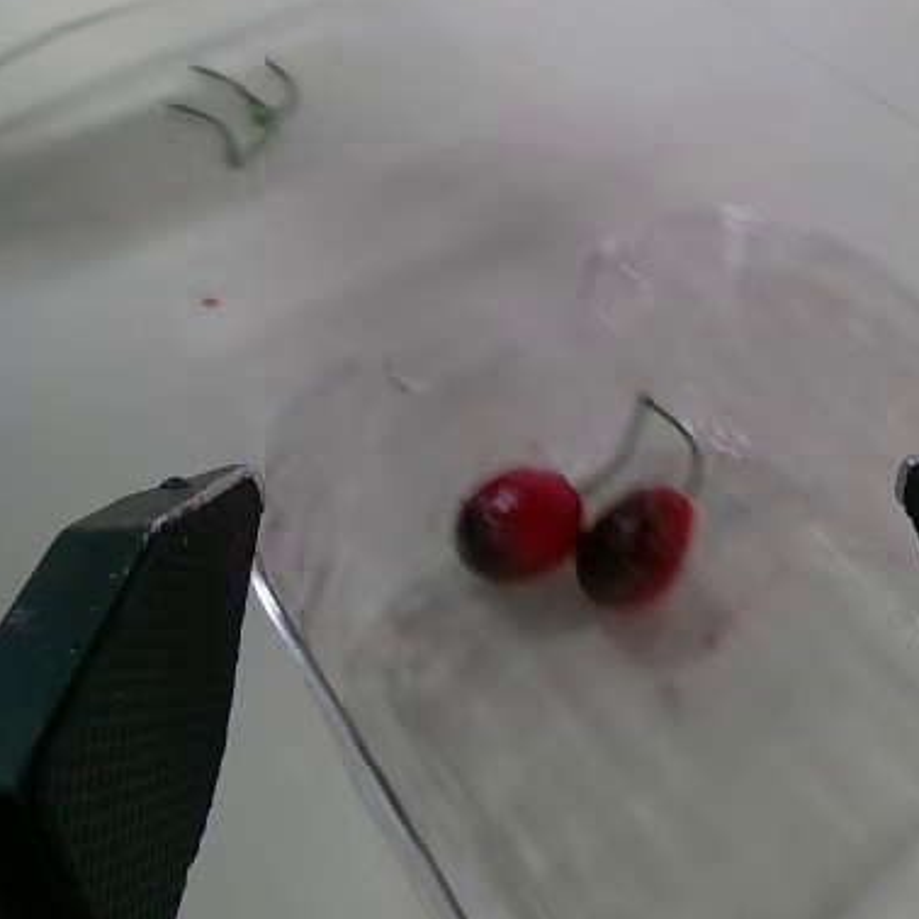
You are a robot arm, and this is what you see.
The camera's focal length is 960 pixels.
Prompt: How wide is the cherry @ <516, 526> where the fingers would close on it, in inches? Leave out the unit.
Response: 1.2

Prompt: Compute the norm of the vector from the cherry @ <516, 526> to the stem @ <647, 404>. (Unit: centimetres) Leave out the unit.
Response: 6.9

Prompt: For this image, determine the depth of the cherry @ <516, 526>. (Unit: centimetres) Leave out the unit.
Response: 23.0

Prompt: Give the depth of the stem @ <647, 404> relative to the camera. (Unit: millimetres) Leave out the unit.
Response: 279

